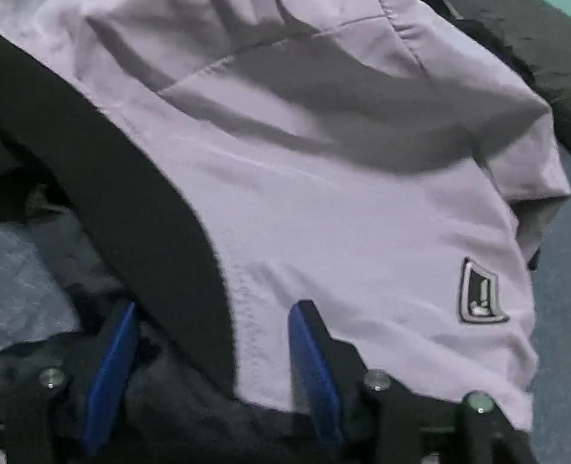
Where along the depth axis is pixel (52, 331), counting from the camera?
Depth: 16.4 cm.

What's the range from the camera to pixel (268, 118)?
Looks like 15.9 cm.

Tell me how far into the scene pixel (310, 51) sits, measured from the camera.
It's 14.9 cm away.

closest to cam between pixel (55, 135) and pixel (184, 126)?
The closer one is pixel (55, 135).

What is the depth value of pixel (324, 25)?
Maybe 14.2 cm.

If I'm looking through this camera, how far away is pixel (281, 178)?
15.9 cm or so.

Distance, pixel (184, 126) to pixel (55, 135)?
I'd say 5.6 cm.

